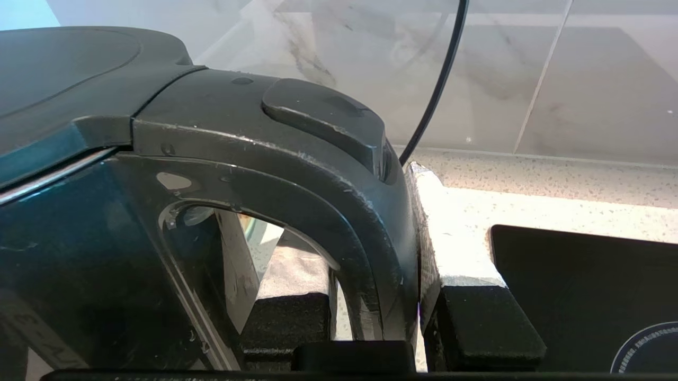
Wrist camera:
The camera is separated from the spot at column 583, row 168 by 370 mm.
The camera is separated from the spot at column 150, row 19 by 363 mm.
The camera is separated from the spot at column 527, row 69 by 321 mm.
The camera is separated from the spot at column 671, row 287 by 296 mm.
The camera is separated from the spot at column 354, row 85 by 364 mm.
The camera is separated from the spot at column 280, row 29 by 342 mm.
